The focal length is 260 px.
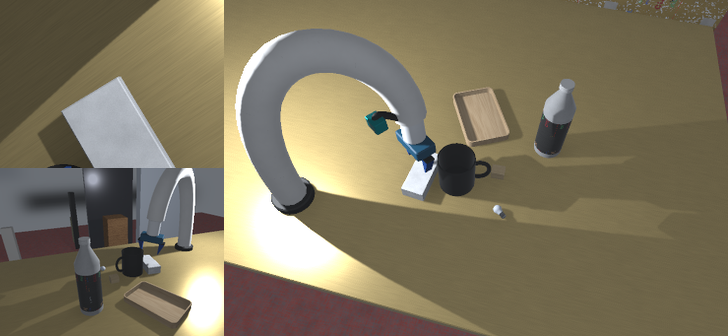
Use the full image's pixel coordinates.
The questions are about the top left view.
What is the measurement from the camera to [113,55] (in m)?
0.228

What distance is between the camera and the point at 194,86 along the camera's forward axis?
221 mm

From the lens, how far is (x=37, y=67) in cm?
23.7

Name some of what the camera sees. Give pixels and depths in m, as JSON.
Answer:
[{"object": "block", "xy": [120, 139], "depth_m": 0.199}]

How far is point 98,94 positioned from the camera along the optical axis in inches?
7.85

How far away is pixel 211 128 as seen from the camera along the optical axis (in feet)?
0.724

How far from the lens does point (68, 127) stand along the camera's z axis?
0.773ft

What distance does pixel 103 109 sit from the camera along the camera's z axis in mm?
199
